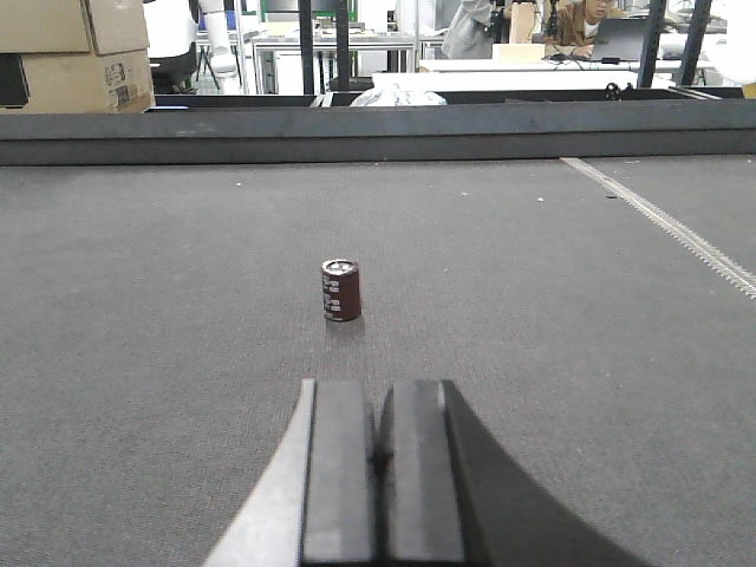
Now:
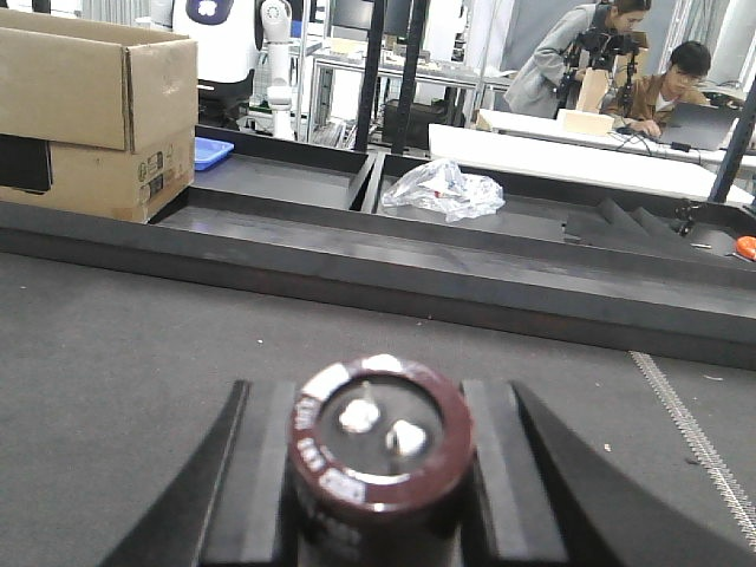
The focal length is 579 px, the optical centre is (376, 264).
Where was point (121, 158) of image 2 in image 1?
[87, 61]
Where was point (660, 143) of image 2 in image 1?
[592, 61]
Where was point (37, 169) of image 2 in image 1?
[13, 84]
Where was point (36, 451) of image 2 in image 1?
[63, 247]
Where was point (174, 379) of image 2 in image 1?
[169, 207]
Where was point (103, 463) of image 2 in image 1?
[122, 247]
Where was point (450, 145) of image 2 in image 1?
[394, 83]
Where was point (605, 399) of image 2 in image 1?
[539, 180]
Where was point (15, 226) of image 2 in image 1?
[4, 136]
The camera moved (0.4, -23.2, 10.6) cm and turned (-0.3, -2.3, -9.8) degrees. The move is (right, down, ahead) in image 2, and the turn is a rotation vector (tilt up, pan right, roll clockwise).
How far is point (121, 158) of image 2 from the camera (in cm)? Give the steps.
Same point in image 1: (87, 61)
Lens distortion: small
Without the rotation = (87, 61) rotated by (0.3, 2.3, 9.8) degrees = (153, 18)
Shift in y = 18 − 158 = -140 px
Pixels from centre = 18 − 264 = -246 px
Depth = (focal length × move down − pixels from centre × move ahead) / shift = (579 × (-23.2) − (-246) × 10.6) / (-140) = (-13432.8 − (-2607.6)) / (-140) = -10825.2 / (-140) = 77.3 cm
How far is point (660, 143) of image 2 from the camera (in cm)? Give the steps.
Same point in image 1: (592, 61)
Lens distortion: small
Without the rotation = (592, 61) rotated by (0.3, 2.3, 9.8) degrees = (652, 97)
Shift in y = 97 − 143 = -46 px
Pixels from centre = 97 − 264 = -167 px
Depth = (focal length × move down − pixels from centre × move ahead) / shift = (579 × (-23.2) − (-167) × 10.6) / (-46) = (-13432.8 − (-1770.2)) / (-46) = -11662.6 / (-46) = 253.5 cm
